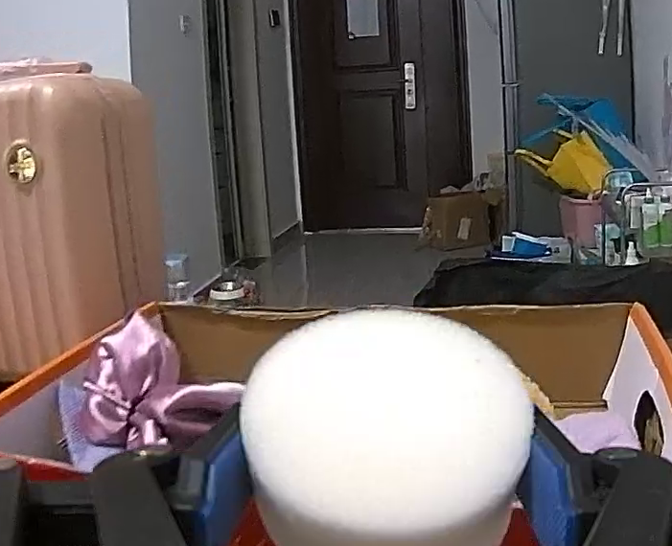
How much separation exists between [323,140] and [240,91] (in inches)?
40.23

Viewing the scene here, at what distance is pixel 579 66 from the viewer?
109.23 inches

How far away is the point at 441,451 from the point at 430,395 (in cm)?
1.1

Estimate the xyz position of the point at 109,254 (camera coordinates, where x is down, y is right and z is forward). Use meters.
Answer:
(-0.013, -0.169, 0.514)

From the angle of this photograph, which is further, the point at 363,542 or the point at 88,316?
the point at 88,316

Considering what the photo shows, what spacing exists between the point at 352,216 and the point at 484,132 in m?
1.077

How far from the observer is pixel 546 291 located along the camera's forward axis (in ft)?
3.936

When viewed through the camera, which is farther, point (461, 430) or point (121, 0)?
point (121, 0)

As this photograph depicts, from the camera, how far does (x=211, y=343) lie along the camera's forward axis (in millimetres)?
496

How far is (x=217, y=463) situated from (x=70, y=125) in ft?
1.370

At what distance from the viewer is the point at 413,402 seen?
11.8cm

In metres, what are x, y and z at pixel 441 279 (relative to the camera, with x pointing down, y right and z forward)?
(0.011, 0.186, 1.254)

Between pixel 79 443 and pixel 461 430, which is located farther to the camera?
pixel 79 443

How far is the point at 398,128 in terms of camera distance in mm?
4750

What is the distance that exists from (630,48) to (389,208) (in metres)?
2.400

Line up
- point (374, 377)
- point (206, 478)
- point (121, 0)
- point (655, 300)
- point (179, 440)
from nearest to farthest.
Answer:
point (206, 478), point (374, 377), point (179, 440), point (655, 300), point (121, 0)

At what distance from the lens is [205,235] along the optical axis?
137.70 inches

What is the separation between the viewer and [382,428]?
0.114m

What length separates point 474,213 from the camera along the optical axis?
4.216m

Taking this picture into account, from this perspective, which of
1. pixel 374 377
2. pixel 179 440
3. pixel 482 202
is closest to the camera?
pixel 374 377

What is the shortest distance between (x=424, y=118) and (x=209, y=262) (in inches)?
77.20

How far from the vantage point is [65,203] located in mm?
472

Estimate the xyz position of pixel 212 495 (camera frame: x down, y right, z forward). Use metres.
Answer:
(0.033, -0.018, 0.100)
